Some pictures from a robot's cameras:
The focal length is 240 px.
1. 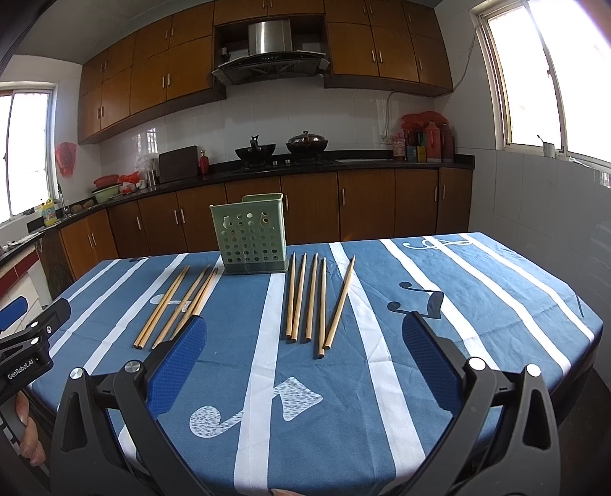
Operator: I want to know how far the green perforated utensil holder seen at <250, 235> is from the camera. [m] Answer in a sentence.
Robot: I'd say 0.4 metres.
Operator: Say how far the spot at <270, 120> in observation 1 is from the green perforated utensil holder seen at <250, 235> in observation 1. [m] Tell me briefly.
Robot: About 1.8 metres apart.
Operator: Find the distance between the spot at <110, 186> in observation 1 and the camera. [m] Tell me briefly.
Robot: 1.7 metres.
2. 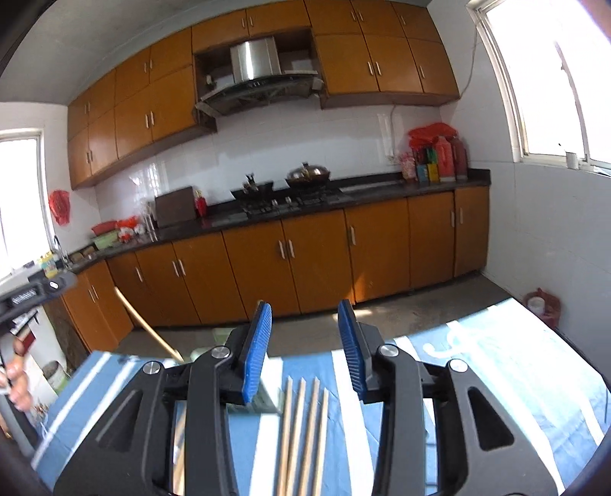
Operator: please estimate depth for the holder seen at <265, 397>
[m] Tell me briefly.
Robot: Approximately 0.3 metres.
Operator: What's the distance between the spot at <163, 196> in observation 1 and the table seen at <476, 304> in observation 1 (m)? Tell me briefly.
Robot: Straight line: 1.8 metres.
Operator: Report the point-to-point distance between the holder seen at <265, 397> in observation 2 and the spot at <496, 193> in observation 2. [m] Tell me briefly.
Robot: 1.8 metres
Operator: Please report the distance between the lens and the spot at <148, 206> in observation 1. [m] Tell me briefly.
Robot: Depth: 1.5 metres.
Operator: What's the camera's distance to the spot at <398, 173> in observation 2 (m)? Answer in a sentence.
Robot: The camera is 1.8 metres from the spot at <398, 173> in observation 2.
